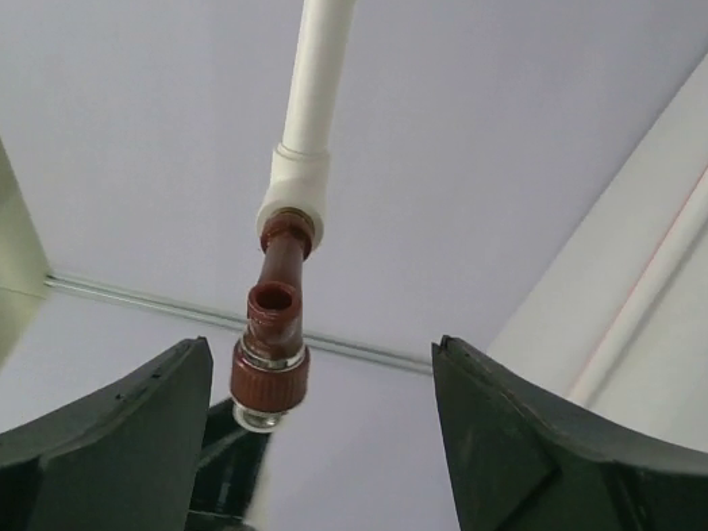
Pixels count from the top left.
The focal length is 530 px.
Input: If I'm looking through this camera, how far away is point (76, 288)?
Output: 105.2 cm.
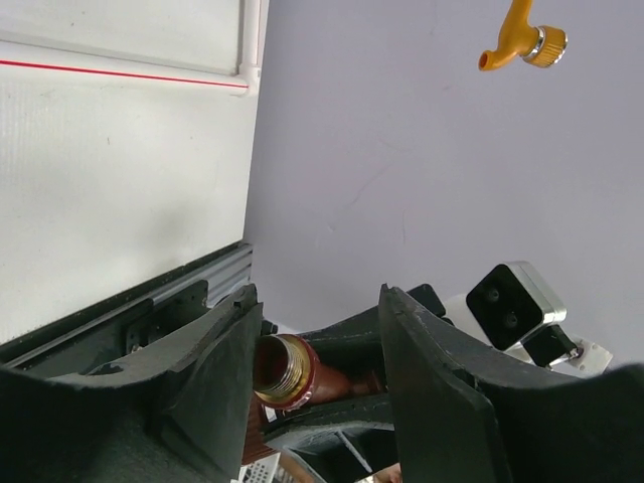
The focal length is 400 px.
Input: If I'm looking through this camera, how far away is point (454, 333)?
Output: 9.6 cm.
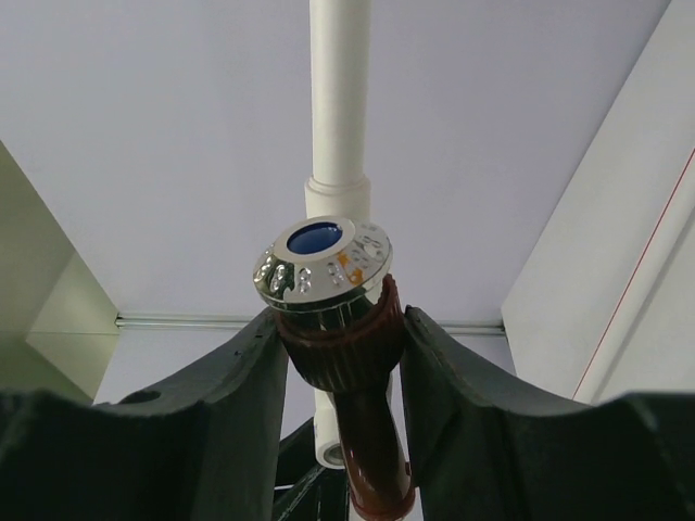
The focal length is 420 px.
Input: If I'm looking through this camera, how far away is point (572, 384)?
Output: 67.9 cm.
